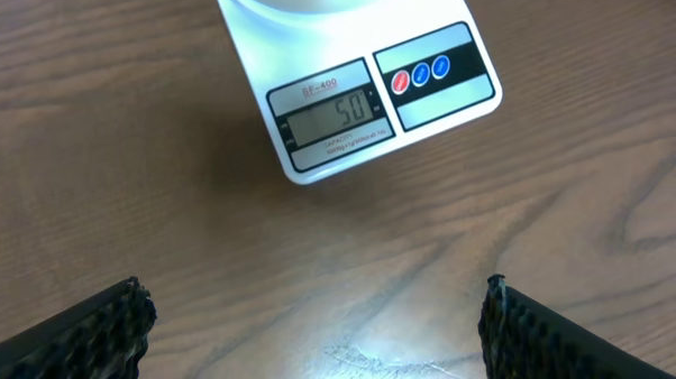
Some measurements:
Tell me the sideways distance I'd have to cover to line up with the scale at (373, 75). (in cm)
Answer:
right 3.6cm
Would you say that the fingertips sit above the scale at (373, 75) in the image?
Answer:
no
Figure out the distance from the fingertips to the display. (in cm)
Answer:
about 15.2cm
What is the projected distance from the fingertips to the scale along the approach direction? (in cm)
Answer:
about 16.6cm
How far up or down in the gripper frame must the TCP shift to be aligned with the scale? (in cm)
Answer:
up 2.9cm
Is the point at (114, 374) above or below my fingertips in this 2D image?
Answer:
below
